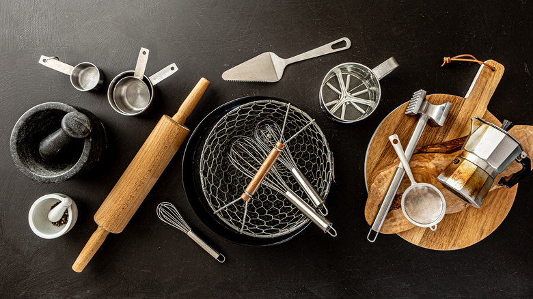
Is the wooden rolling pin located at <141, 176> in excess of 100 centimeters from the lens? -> Nope
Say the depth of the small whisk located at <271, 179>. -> 58.9 centimeters
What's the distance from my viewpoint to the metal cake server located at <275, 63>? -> 63.9 centimeters
